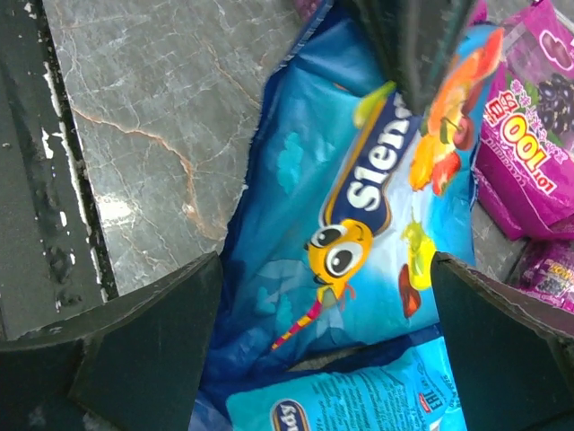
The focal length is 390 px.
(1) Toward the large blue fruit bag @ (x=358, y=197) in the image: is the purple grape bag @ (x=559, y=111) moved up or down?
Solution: Down.
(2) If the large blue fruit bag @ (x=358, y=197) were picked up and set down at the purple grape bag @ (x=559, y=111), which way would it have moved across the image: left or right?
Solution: Right.
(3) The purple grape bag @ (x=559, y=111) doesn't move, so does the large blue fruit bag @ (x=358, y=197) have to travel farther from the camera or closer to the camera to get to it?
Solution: Farther.
